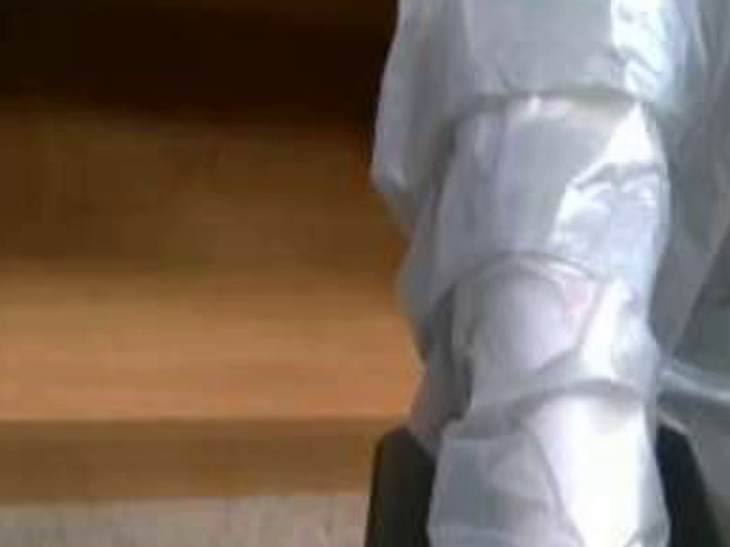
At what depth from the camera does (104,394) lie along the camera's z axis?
467mm

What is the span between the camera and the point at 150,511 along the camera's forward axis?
50.8 centimetres

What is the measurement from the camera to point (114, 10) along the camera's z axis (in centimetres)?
66.7

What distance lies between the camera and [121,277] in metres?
0.515

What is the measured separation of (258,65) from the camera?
26.00 inches

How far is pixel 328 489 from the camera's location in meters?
0.533

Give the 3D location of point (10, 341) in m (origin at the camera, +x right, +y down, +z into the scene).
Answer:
(-0.176, 0.027, 0.475)

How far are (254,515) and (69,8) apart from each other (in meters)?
0.305

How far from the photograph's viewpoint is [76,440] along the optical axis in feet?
1.505

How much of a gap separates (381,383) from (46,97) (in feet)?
0.839

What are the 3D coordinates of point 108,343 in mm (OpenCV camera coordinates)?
(-131, 28, 486)

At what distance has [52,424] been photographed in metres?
0.452

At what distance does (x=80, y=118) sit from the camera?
1.934 ft

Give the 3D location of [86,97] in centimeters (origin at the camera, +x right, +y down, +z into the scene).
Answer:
(-17.3, -8.1, 60.3)
